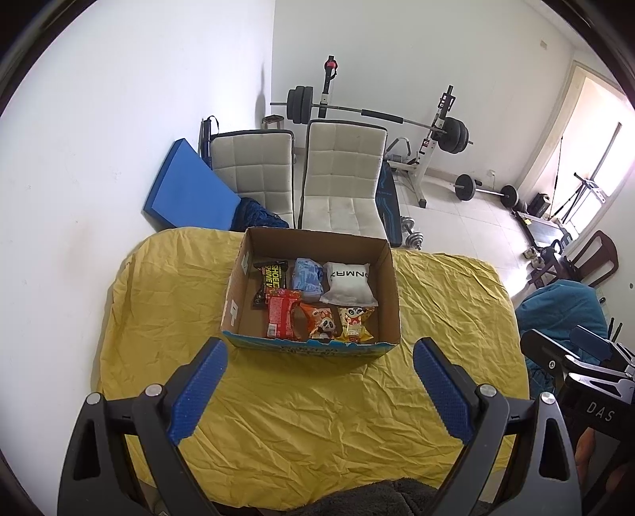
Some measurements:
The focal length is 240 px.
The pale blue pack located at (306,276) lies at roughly 553 mm from the camera.
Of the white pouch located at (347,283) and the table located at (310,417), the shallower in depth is the table.
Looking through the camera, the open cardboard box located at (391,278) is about 510 mm away.
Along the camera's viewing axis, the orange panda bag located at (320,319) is 487 mm out.
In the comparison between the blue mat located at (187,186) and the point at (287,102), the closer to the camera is the blue mat located at (187,186).
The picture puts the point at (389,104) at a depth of 1699 mm.
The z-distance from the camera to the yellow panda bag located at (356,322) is 498 mm.
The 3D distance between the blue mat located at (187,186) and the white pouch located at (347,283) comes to 617 mm.
